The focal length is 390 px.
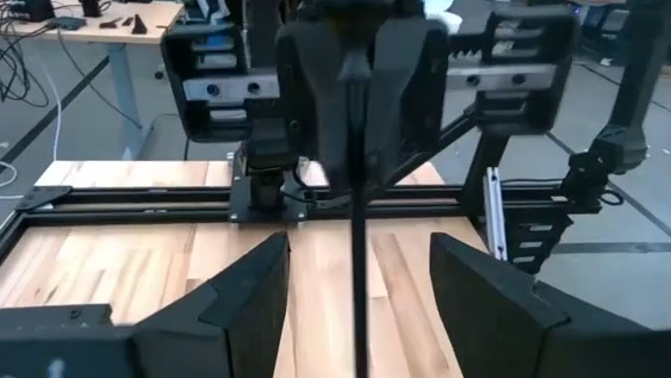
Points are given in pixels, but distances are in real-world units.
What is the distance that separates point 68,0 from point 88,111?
992mm

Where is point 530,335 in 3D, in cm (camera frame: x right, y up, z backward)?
(3.2, -2.4, -6.3)

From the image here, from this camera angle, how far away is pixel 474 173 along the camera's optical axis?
2.186 ft

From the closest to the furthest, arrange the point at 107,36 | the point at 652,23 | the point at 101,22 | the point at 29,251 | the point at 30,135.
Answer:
the point at 29,251, the point at 652,23, the point at 107,36, the point at 101,22, the point at 30,135

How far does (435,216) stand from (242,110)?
560mm

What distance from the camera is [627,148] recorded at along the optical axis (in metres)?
0.673

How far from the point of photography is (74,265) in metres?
0.527

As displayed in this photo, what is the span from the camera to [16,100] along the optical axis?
2.602 m

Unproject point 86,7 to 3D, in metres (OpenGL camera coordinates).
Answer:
(-1.152, 0.838, -1.735)

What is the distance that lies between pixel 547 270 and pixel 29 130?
120.08 inches

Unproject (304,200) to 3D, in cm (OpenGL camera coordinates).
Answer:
(-5.3, -2.0, -65.5)

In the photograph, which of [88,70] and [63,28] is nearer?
[63,28]

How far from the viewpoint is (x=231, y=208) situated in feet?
2.062

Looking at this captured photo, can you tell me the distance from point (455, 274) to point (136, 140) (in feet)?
7.971

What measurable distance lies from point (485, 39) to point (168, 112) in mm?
2857

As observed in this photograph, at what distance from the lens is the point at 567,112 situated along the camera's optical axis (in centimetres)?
345.3

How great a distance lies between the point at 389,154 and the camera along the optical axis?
0.129 m

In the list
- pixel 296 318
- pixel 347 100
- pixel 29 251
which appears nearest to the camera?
pixel 347 100

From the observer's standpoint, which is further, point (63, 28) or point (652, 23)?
point (63, 28)

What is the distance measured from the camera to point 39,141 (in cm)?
225.6

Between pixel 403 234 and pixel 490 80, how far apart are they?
496mm

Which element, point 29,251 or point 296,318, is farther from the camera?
point 29,251

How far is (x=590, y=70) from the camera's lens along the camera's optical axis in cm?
436.8
